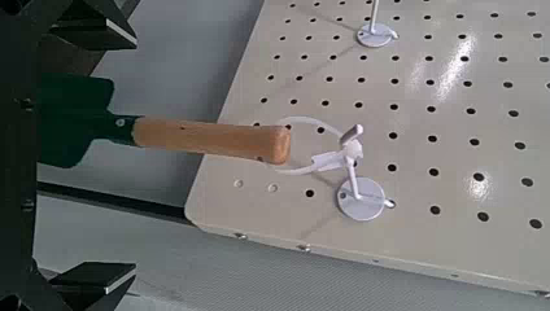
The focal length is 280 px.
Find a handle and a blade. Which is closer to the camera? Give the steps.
Handle: at (208, 136), depth: about 14.6 cm
Blade: at (71, 123), depth: about 16.8 cm
Compare the depths: 14.6 < 16.8
Closer: handle
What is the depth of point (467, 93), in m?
0.229
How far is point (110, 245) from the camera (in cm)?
26.6
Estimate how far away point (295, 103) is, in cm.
25.9
